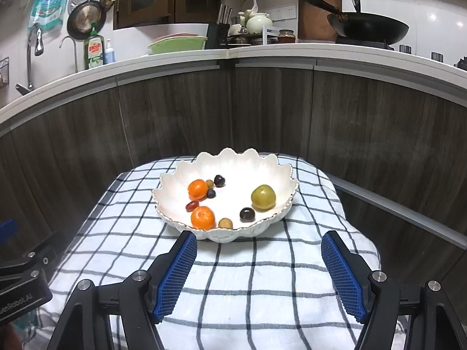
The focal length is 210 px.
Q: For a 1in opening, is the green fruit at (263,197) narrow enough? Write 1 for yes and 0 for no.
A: 0
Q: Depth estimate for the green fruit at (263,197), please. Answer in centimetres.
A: Roughly 39.1cm from the viewpoint.
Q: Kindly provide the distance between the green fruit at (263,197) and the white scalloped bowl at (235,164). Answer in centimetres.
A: Straight line: 15.2cm.
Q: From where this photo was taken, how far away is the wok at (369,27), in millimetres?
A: Somewhere near 488mm.
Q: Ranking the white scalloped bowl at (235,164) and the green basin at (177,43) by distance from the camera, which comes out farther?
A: I'd go with the green basin.
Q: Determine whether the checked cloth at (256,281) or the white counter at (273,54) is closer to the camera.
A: The checked cloth, I think.
